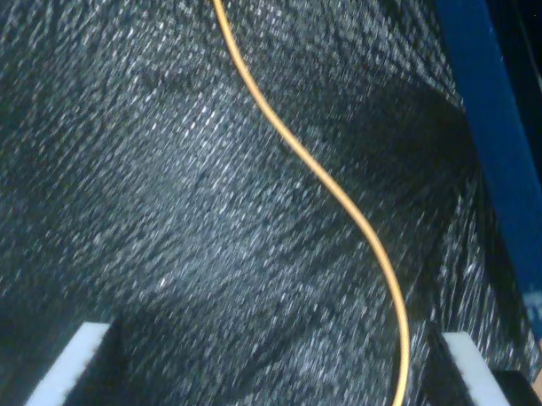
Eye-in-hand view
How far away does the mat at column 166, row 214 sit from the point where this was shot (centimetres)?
45.3
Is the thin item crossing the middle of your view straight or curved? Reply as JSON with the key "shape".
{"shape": "curved"}
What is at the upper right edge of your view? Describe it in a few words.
Part of a blue object with a straight edge
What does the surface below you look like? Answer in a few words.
Black, shiny and wrinkled
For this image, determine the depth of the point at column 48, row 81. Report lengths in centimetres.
46.7
